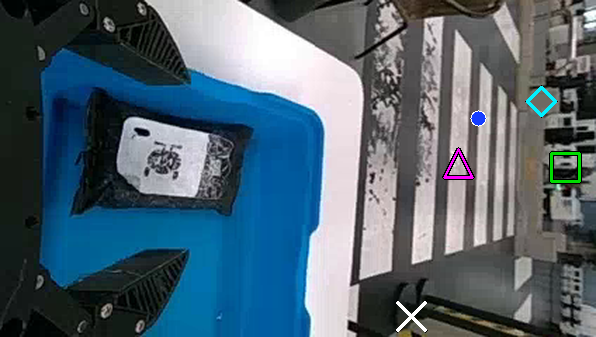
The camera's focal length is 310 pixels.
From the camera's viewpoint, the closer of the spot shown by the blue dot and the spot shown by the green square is the spot shown by the blue dot.
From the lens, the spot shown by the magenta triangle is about 10.3 feet away.
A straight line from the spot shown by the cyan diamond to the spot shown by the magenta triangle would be 12.3 feet long.
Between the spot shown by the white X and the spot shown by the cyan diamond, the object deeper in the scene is the spot shown by the cyan diamond.
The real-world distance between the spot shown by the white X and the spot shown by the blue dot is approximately 8.5 feet.
